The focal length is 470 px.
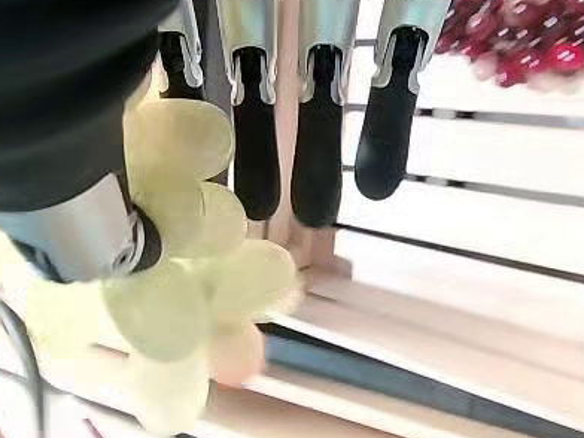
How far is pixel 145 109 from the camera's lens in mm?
126

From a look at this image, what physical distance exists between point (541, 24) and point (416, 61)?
1.109ft

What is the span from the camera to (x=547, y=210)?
456mm

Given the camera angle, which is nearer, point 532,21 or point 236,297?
point 236,297

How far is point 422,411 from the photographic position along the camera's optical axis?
43.9cm

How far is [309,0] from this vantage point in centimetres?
13.1

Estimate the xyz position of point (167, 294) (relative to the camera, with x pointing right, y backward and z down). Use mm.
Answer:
(-32, -123, 19)

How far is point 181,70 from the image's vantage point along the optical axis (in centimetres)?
14.4

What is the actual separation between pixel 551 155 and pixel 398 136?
0.370 meters

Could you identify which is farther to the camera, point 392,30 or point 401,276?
point 401,276

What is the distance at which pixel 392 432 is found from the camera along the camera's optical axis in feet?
1.460

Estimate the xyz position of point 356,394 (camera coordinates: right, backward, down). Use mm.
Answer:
(62, -457, 166)

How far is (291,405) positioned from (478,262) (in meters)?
0.243

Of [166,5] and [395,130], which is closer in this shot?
[166,5]

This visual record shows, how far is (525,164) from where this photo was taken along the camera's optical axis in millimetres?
458

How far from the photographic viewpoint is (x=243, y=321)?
0.135 metres

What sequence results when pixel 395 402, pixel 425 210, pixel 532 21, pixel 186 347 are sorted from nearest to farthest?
pixel 186 347 < pixel 532 21 < pixel 395 402 < pixel 425 210

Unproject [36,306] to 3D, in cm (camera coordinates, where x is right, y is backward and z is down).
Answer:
(-6.3, -11.8, 2.1)

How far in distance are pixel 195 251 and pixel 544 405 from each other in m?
0.352

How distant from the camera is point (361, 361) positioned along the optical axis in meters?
0.458

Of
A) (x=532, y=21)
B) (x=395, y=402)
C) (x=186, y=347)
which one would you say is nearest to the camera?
(x=186, y=347)

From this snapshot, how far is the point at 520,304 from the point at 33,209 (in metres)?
0.503

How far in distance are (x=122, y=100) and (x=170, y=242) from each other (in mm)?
59
